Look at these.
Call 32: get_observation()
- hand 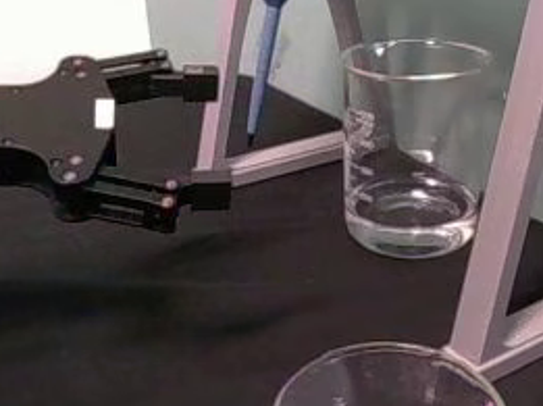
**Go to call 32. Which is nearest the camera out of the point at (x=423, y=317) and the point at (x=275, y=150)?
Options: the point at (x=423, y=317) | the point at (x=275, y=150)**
the point at (x=423, y=317)

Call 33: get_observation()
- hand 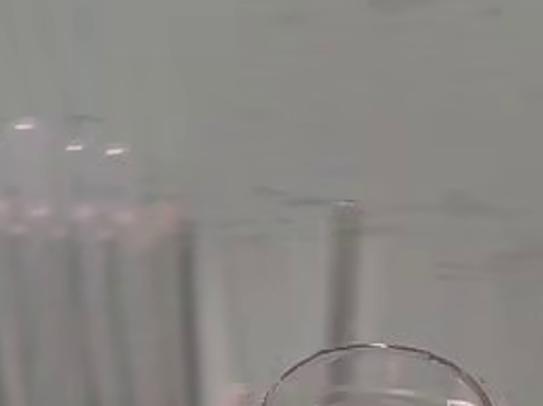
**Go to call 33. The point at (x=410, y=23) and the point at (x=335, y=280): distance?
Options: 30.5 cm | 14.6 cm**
14.6 cm

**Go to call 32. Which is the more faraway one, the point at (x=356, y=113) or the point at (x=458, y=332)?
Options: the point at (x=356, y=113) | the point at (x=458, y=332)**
the point at (x=356, y=113)

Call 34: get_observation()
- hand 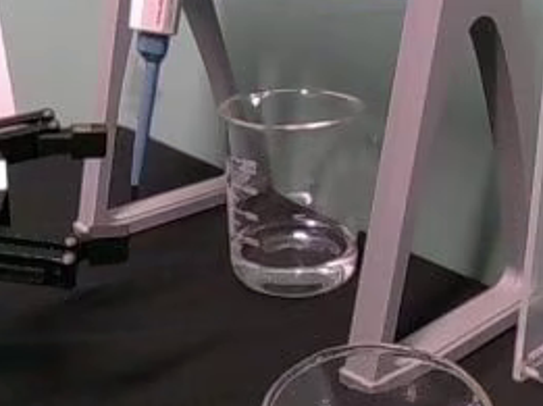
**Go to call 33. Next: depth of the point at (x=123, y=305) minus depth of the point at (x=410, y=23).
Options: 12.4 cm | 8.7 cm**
8.7 cm

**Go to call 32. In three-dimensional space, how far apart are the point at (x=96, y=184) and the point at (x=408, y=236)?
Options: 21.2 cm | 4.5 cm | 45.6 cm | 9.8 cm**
21.2 cm

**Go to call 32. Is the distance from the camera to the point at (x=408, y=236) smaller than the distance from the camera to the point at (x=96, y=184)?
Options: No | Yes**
No

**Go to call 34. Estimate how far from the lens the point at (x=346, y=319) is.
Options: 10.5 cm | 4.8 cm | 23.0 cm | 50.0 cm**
50.0 cm

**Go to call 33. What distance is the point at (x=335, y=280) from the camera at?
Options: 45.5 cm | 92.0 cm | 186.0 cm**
45.5 cm

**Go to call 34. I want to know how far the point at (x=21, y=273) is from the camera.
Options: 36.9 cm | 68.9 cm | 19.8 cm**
36.9 cm

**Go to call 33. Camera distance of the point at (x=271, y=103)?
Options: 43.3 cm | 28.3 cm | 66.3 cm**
43.3 cm

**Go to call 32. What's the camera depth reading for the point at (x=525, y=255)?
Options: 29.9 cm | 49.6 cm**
49.6 cm

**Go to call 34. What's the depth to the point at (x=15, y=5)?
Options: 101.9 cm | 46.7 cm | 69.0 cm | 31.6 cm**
101.9 cm

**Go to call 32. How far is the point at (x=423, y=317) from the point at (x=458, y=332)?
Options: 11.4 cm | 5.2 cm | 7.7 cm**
5.2 cm

